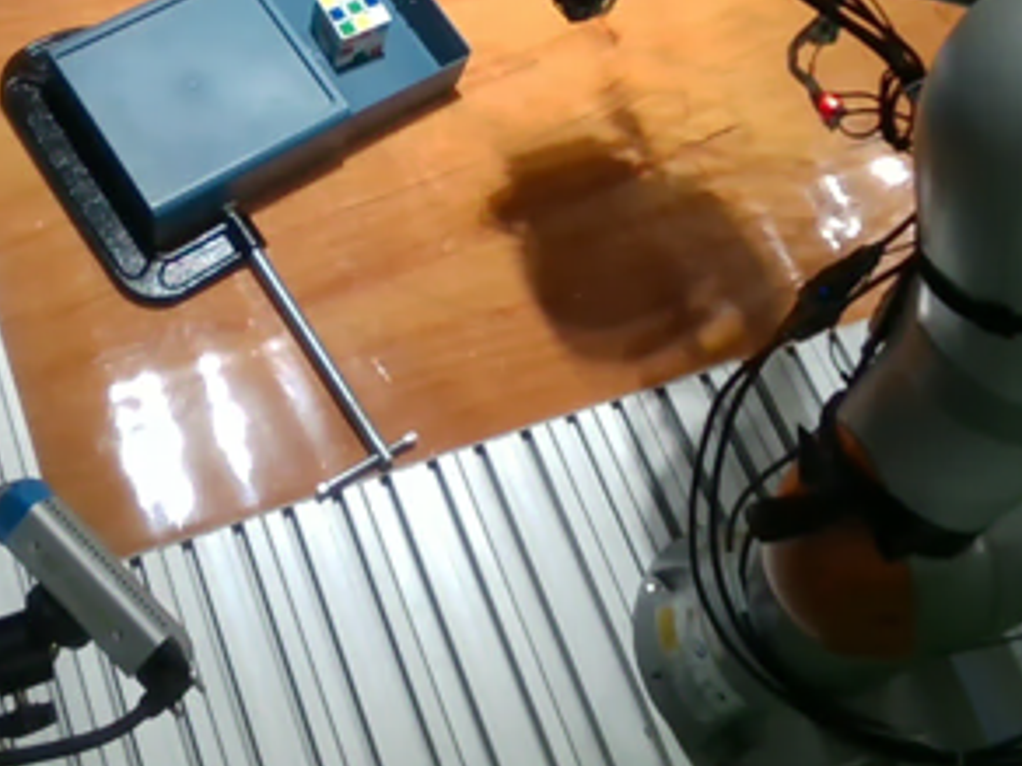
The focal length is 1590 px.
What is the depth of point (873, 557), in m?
0.93
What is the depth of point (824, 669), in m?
0.99
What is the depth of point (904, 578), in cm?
92.7
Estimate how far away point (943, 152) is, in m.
0.75
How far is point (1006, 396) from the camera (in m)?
0.84
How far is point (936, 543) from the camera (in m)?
0.91
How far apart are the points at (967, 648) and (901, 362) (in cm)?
19.7
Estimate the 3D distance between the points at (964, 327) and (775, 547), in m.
0.21
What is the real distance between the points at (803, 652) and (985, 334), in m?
0.27
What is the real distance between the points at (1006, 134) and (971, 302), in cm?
13.2
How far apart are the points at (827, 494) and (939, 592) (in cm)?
8.3
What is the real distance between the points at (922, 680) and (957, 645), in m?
0.04
